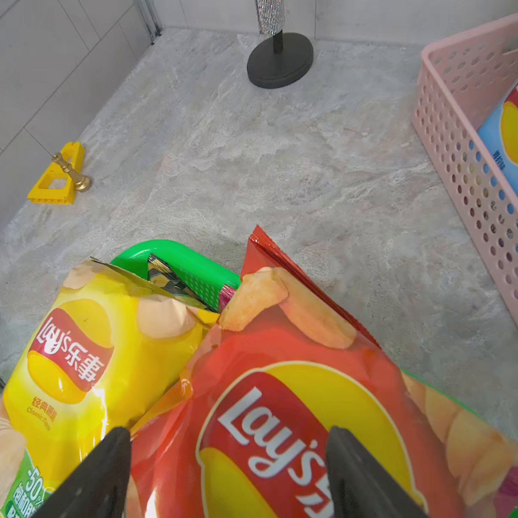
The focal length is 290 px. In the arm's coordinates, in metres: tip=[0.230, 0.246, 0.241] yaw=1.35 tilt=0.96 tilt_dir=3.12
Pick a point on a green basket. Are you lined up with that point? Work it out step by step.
Green basket: pixel (198, 270)
Going straight down, the gripper lands at: (256, 438)
Error right in the image ≈ -0.070 m
Error up in the image ≈ 0.134 m
Image right, in the arm's axes = (cos(yaw), sin(yaw)) = (cos(1.35), sin(1.35)) = (0.219, 0.976)
Image up, in the arm's axes = (-sin(yaw), cos(yaw)) = (-0.976, 0.219)
Move = error right · image right + error up · image up = -0.070 · (0.219, 0.976) + 0.134 · (-0.976, 0.219) = (-0.146, -0.039) m
New position = tip + move = (0.230, 0.246) + (-0.146, -0.039) = (0.084, 0.207) m
Distance to move = √((-0.146)² + (-0.039)²) = 0.151 m
Lined up (within 0.02 m)? 0.151 ≥ 0.02, so no
